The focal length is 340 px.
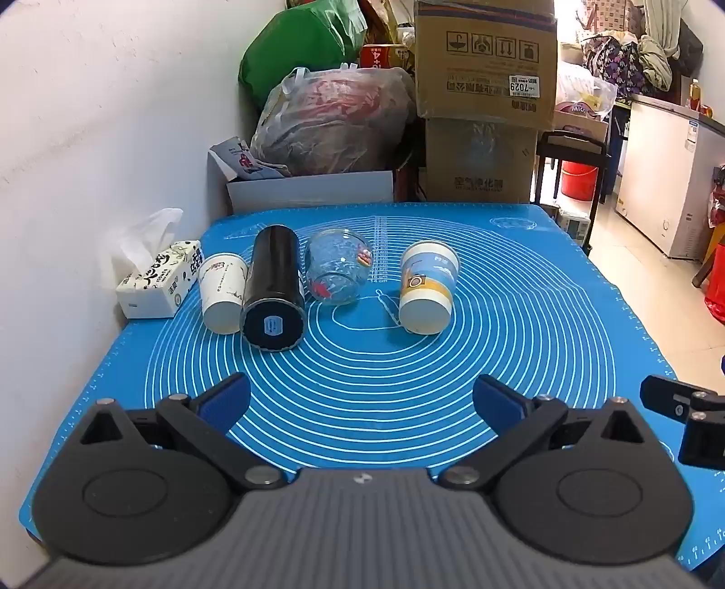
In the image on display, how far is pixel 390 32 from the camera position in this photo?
3.585 ft

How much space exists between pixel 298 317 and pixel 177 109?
49.1 cm

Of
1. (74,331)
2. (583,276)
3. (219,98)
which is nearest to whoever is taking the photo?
(74,331)

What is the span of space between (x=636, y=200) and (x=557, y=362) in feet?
6.73

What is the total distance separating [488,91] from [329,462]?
0.60 m

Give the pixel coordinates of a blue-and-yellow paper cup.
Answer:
(426, 288)

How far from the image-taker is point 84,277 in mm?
324

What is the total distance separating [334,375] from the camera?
31.1 cm

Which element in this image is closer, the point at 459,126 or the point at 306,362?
the point at 306,362

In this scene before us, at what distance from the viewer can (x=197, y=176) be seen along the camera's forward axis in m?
0.59

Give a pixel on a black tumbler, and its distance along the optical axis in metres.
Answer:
(273, 297), 0.310 metres

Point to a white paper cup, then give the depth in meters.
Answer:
(222, 290), 0.345 meters

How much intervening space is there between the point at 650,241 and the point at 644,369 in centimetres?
185.9

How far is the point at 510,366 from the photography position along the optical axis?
0.30 m

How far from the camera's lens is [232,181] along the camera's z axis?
70.8 centimetres

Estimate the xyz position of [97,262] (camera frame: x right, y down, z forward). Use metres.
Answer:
(-0.354, -0.045, 0.346)

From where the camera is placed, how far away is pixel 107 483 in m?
0.04

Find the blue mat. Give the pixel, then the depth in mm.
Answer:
(521, 317), 355 mm

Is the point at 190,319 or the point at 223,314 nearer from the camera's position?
the point at 223,314

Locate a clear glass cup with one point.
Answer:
(340, 272)

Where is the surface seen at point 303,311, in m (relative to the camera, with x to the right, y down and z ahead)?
(-0.058, 0.015, 0.322)

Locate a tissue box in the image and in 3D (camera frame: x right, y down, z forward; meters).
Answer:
(159, 283), at (-0.258, -0.016, 0.372)

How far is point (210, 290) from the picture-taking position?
347mm
